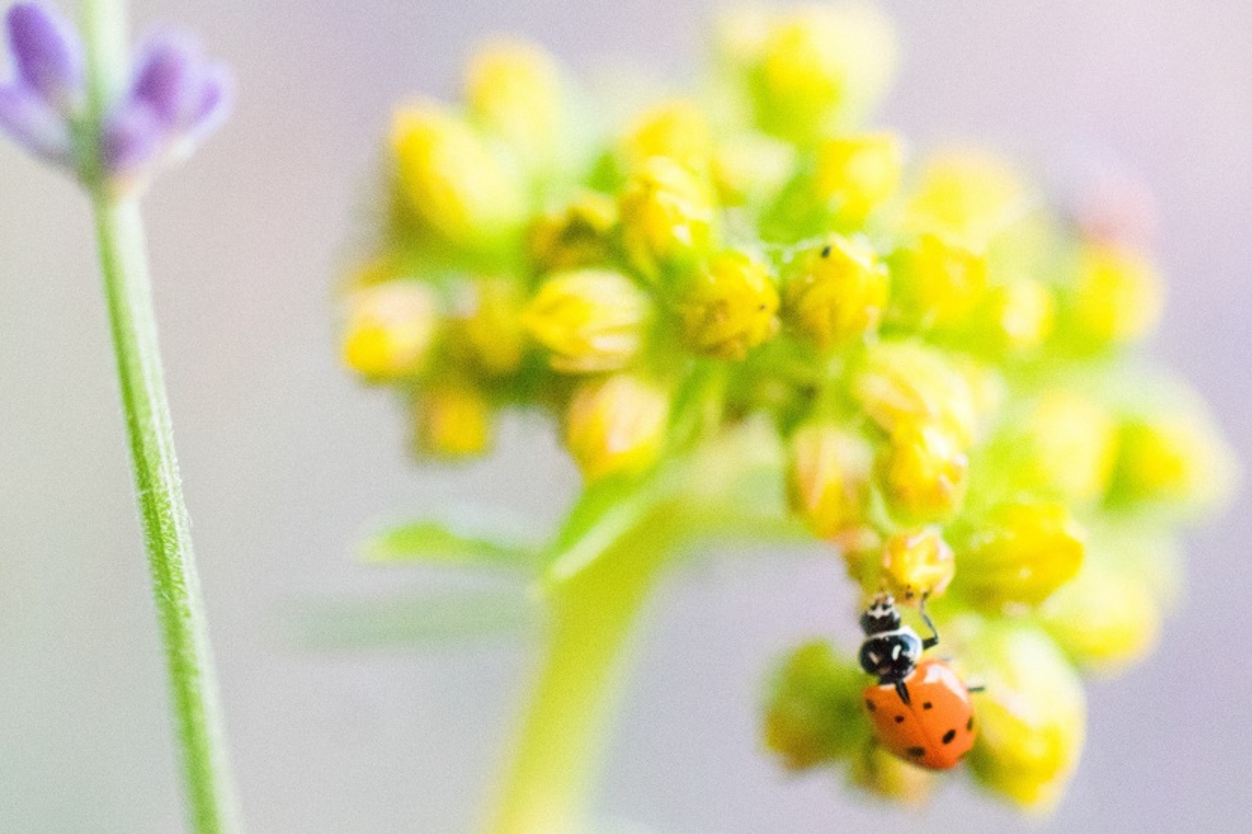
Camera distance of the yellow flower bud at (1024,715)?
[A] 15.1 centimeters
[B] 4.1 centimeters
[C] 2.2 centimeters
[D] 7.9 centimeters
D
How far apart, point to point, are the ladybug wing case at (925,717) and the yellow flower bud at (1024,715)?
0.5 centimeters.
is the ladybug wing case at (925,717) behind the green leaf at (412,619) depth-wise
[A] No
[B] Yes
A
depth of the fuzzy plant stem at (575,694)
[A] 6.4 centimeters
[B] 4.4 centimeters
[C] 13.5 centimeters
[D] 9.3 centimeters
D
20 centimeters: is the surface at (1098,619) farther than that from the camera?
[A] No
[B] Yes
A
